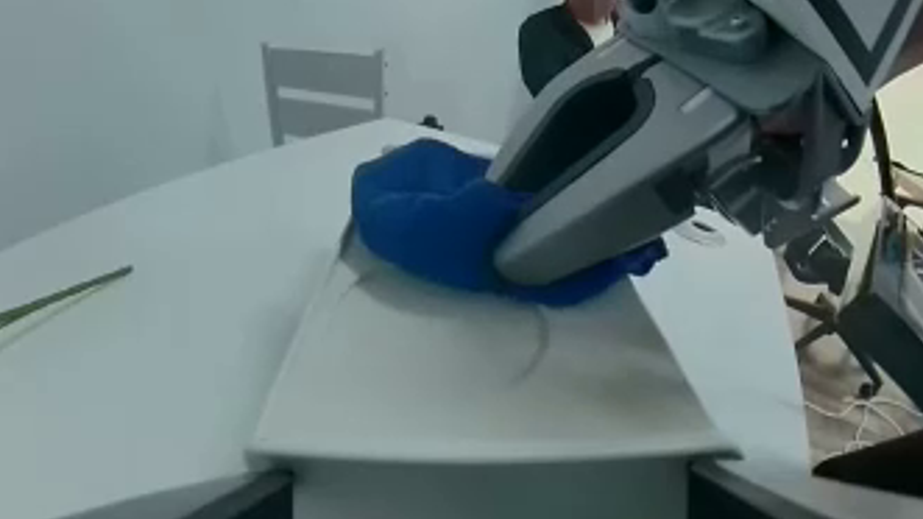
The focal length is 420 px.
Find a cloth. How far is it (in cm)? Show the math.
Location: (430, 213)
Opposite edges: (474, 290), (518, 194)
Size in pixels = √((518 − 474)² + (290 − 194)²) = 106 px
Real size ≈ 4.1 cm
Distance from the camera = focal length × real size ÷ size in pixels = 420 × 4.1 ÷ 106 = 16.2 cm
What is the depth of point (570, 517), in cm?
11.6
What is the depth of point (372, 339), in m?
0.139
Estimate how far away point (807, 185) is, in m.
0.130
